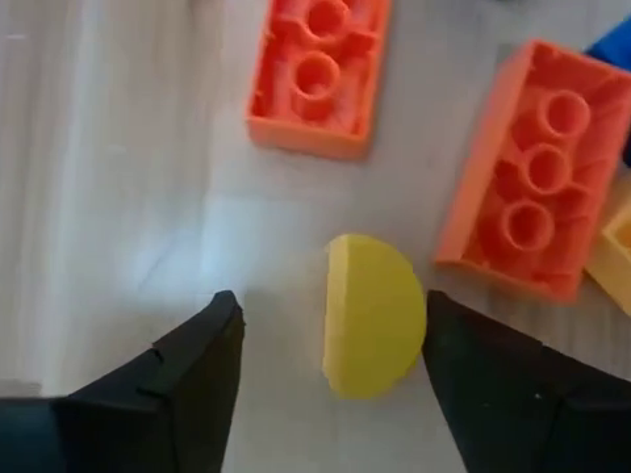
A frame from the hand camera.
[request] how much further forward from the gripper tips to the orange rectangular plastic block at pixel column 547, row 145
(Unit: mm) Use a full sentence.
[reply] Looking down the gripper's axis, the fingertips are behind the orange rectangular plastic block at pixel column 547, row 145 by 16 mm.
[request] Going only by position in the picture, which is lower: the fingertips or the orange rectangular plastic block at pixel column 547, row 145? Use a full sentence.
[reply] In the picture, the fingertips appear lower than the orange rectangular plastic block at pixel column 547, row 145.
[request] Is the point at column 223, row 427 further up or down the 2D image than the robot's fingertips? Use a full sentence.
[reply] The point at column 223, row 427 is further down in the 2D image.
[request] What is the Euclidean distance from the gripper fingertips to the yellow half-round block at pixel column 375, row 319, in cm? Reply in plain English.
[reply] Straight-line range from the fingertips to the yellow half-round block at pixel column 375, row 319: 1.6 cm.
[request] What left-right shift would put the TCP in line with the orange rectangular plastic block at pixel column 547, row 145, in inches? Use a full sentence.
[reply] The arm's lateral step to align the jaws with the orange rectangular plastic block at pixel column 547, row 145 is 2.3 in to the right.
